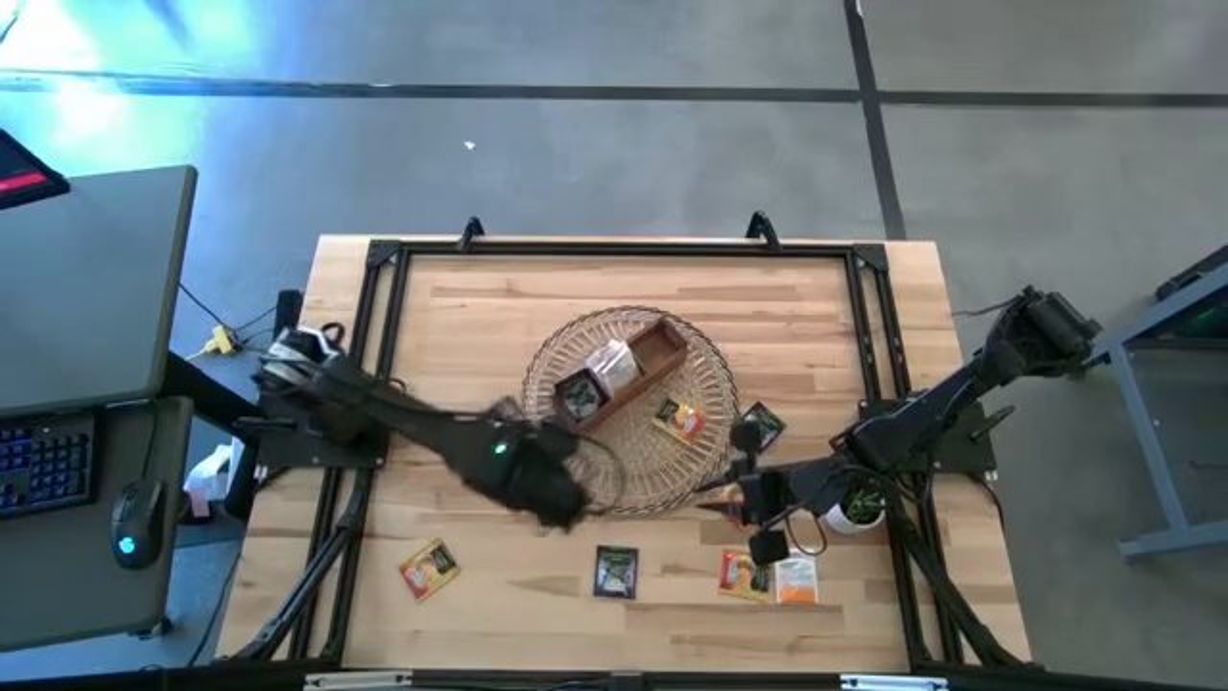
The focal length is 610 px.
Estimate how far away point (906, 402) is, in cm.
89.5
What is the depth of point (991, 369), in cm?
68.5
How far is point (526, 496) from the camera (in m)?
0.691
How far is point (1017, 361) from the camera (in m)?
0.674
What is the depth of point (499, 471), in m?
0.647
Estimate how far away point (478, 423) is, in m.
0.656
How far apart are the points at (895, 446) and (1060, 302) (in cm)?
24.4
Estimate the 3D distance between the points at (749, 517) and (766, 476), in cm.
8.6
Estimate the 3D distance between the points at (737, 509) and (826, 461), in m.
0.157
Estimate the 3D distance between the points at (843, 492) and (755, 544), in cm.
15.3
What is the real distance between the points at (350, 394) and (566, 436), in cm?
27.8
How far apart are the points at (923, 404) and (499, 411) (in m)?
0.535
